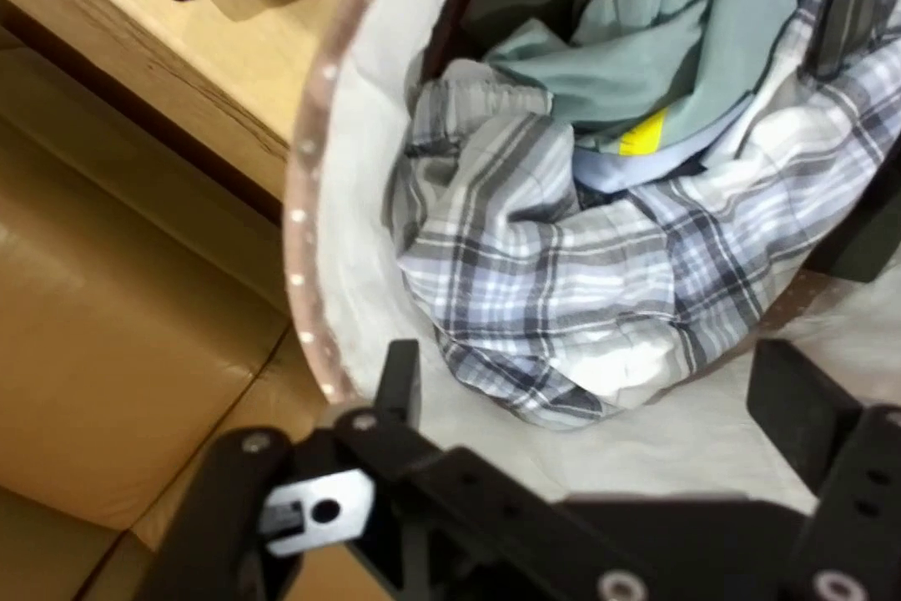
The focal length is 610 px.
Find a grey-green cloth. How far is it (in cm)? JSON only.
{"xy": [657, 55], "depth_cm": 30.4}
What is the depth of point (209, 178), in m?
1.036
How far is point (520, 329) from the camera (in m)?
0.330
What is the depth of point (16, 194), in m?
0.755
